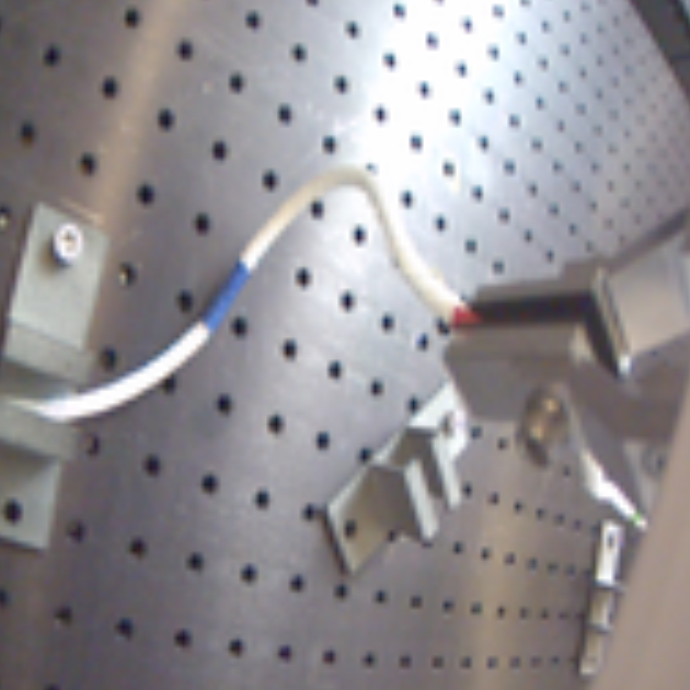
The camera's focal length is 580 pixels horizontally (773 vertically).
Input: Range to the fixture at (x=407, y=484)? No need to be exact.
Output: 10 in
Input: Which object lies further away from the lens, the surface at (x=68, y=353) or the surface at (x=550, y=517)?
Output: the surface at (x=550, y=517)
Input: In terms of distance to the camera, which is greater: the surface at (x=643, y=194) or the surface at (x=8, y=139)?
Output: the surface at (x=643, y=194)
